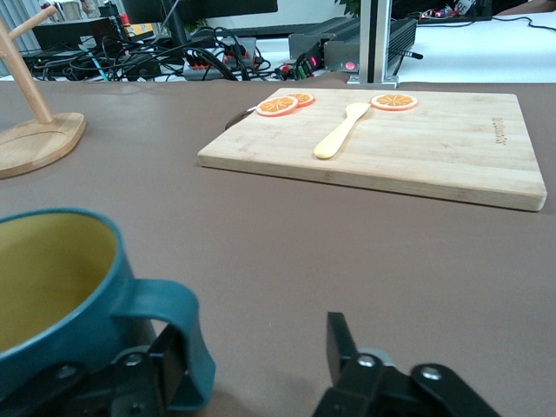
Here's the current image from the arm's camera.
**Question:** With depth held fixed, what translation aligns the gripper with the cutting board @ (460, 147)? Measure in mm. Digits only. Positive means left and up.
**Answer:** (-187, 111)

**Question:** With depth held fixed, what translation aligns the gripper with the cup @ (45, 314)? Measure in mm. Digits only. Use signs: + is left and up.
**Answer:** (110, 9)

